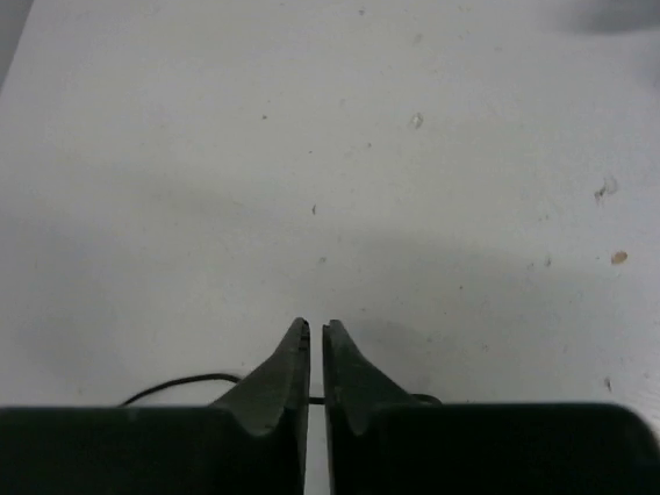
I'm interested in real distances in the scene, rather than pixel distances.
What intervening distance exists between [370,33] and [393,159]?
80mm

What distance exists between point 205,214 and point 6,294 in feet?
0.742

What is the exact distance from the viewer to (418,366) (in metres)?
0.200

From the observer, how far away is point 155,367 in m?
0.276

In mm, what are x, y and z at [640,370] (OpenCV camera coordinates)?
(111, 44, 162)

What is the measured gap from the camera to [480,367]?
0.617 ft

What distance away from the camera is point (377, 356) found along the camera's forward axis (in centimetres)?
21.0

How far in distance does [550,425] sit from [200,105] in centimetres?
31.6

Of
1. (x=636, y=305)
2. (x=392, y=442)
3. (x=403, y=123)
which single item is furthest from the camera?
(x=403, y=123)

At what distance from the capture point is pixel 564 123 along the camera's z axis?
195 millimetres

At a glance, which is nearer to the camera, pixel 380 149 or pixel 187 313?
pixel 380 149

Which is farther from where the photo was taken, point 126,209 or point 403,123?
point 126,209

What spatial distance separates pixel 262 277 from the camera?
0.252m

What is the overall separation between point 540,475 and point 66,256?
38.5 centimetres

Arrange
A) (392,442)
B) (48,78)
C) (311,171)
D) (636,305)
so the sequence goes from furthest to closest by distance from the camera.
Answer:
(48,78) > (311,171) > (636,305) > (392,442)

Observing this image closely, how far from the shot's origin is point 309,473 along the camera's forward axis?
0.213 m

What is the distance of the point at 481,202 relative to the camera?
8.02 inches

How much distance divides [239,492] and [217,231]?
0.244 meters

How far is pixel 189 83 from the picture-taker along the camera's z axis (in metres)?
0.321

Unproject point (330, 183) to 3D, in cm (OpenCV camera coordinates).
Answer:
(0.0, -3.4, 24.5)

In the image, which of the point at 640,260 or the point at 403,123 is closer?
the point at 640,260

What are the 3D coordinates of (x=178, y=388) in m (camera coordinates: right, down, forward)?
(-0.089, 0.083, 0.263)

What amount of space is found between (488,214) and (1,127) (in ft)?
1.583
